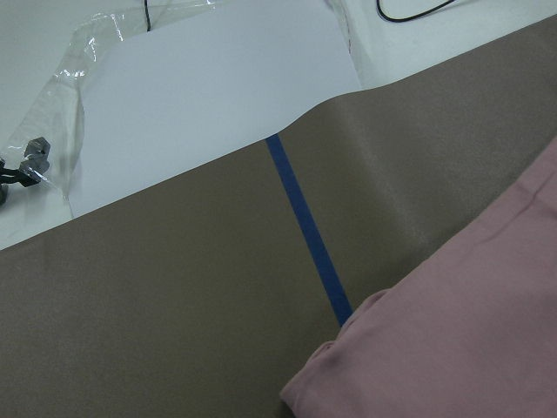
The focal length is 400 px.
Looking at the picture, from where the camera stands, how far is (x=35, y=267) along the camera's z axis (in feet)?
1.000

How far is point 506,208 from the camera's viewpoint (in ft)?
0.783

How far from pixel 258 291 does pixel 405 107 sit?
164 mm

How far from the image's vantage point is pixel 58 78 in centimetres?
55.5

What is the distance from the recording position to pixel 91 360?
0.261m

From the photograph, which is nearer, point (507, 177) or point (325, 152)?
point (507, 177)

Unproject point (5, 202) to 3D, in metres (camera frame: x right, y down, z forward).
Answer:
(-0.334, -0.011, 0.493)

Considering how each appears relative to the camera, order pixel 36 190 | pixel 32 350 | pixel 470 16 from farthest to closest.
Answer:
pixel 36 190
pixel 470 16
pixel 32 350

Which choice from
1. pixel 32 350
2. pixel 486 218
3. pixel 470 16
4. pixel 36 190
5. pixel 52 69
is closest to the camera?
pixel 486 218

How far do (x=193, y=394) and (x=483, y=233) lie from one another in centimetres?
19.3

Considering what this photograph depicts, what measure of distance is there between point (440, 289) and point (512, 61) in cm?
17.5

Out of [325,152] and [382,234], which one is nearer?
[382,234]

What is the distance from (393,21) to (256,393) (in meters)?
0.430

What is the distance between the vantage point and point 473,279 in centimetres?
22.6

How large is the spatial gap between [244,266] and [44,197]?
1.126ft

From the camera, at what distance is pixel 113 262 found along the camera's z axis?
0.290 meters

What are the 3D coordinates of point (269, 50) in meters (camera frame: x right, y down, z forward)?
(-0.011, -0.193, 0.483)

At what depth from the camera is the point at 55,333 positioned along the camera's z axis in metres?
0.276

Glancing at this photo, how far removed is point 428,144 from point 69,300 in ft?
0.887

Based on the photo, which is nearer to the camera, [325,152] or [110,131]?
[325,152]

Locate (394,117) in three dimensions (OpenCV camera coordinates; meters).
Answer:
(0.082, -0.066, 0.285)

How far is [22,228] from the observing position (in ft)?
1.545

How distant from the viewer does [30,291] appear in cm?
29.6
